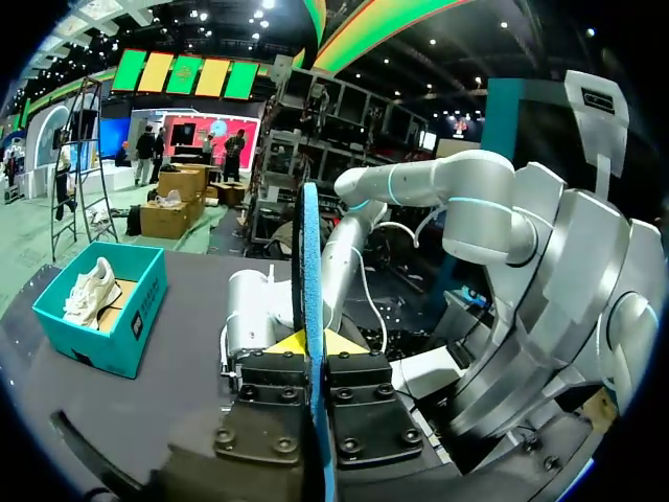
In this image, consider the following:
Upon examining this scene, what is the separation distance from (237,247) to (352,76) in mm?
5568

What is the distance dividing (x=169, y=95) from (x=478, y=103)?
8.432 m

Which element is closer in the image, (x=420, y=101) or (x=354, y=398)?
(x=354, y=398)

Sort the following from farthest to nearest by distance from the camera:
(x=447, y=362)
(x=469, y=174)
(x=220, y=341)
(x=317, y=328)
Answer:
(x=447, y=362), (x=220, y=341), (x=469, y=174), (x=317, y=328)

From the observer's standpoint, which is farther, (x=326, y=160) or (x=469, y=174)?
(x=326, y=160)

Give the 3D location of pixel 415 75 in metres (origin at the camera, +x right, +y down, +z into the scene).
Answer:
(2.339, -4.605, 4.134)

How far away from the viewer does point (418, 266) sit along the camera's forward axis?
3.412 metres

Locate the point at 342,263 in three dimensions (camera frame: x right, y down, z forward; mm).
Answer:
(36, 30, 517)

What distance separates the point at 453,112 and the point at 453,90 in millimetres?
784

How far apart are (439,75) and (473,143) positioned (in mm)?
2017

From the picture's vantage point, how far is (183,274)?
67.4 centimetres

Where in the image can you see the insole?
[309,261]

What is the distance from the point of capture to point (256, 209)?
2.321 m

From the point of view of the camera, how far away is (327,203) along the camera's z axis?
2.472 m

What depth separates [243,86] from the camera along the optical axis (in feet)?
14.658

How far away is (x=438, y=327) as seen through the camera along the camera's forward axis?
1.155 metres

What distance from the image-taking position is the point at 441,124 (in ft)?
17.250

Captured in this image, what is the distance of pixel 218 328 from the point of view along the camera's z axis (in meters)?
0.517
